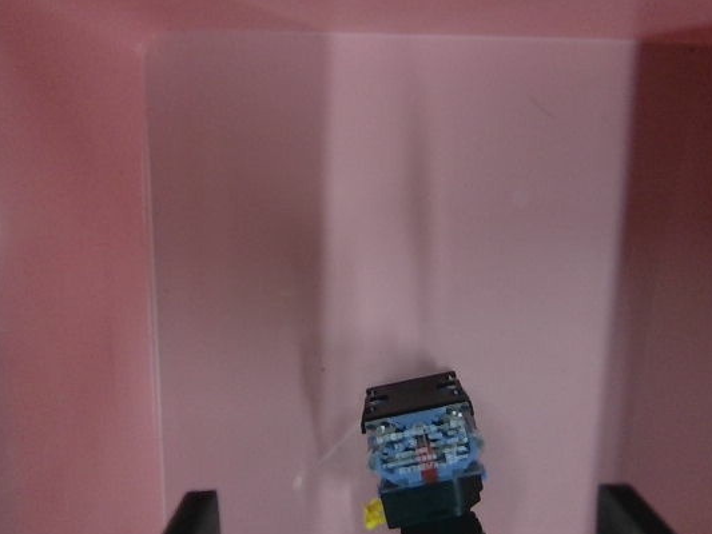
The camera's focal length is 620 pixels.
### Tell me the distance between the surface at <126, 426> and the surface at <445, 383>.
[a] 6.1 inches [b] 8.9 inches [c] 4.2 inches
c

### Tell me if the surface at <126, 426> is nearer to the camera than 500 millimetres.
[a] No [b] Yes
b

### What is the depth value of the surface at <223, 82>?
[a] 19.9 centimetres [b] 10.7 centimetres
a

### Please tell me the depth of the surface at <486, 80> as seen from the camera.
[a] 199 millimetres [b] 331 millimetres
a

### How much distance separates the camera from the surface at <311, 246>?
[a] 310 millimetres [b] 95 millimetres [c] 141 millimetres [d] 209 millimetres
d

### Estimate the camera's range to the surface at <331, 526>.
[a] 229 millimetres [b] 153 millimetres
a

